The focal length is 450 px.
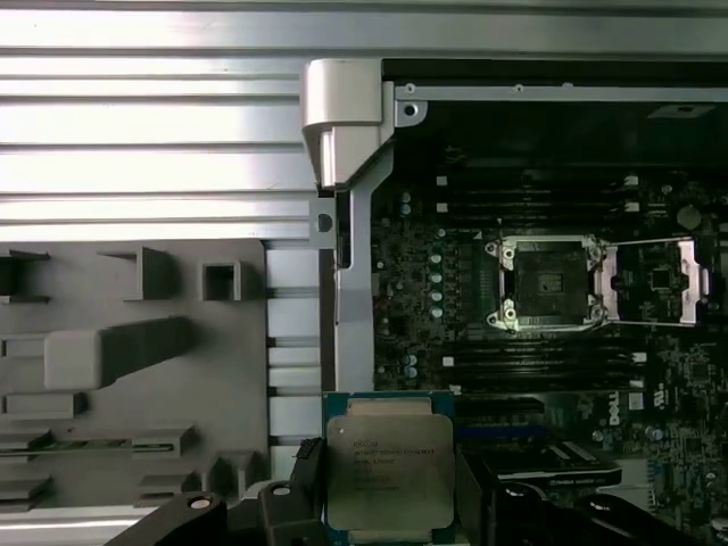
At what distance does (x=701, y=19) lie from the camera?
0.378m

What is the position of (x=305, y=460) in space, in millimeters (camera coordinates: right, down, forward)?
(-17, 55, 136)

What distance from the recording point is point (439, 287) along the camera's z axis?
351 mm

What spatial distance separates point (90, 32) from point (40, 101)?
0.070m

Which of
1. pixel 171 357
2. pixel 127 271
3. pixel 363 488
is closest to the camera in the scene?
pixel 363 488

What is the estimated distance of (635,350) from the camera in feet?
1.149

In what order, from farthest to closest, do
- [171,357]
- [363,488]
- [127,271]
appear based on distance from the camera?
[127,271] > [171,357] > [363,488]

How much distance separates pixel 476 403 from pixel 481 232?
0.133m

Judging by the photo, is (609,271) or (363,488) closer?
(363,488)

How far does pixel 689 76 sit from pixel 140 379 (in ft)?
1.309

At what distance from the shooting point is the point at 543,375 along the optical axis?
1.150 ft

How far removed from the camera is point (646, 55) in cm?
37.7

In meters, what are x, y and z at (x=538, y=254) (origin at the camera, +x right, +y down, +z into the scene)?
(0.138, -0.020, 0.353)

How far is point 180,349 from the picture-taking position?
0.349 metres

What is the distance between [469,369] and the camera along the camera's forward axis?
1.142ft

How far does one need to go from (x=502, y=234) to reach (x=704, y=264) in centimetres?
17.0

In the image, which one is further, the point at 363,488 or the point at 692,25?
the point at 692,25

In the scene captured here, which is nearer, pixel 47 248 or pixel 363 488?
pixel 363 488

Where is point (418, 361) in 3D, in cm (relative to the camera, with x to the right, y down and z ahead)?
(4.3, 6.3, 34.9)

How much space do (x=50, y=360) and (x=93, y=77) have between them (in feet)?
0.860

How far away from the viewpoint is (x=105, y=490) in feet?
1.149

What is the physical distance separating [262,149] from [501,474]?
297 millimetres

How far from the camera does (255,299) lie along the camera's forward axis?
360 mm
